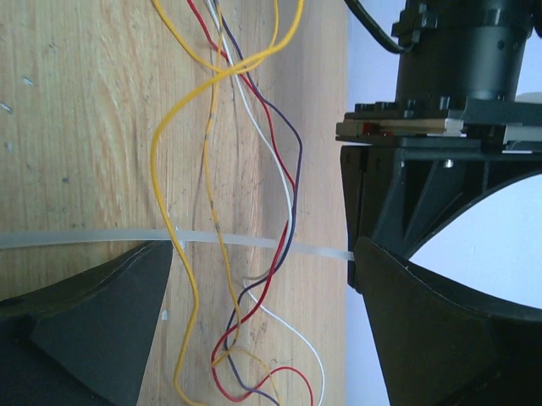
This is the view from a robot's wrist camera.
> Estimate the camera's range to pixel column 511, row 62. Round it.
6 inches
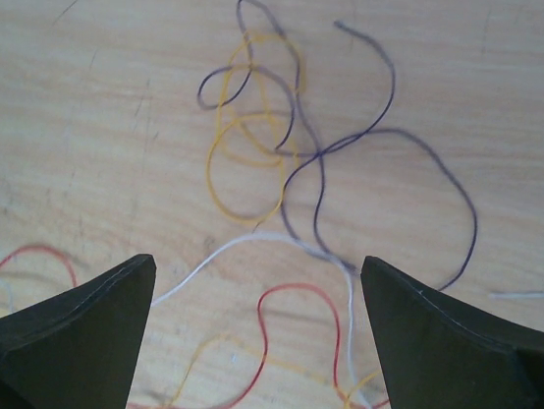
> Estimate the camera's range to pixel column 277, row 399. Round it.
11 inches
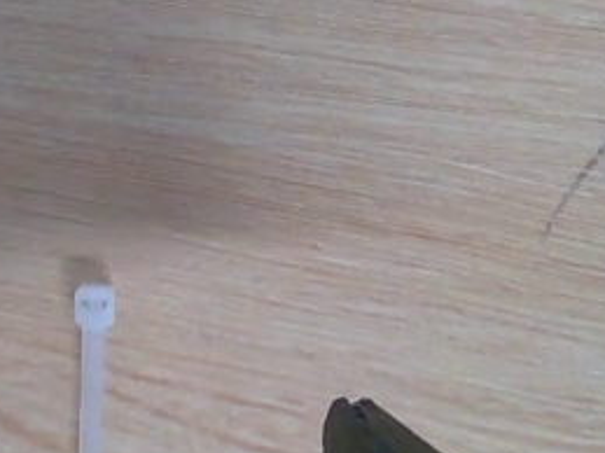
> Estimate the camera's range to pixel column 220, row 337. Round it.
7 inches
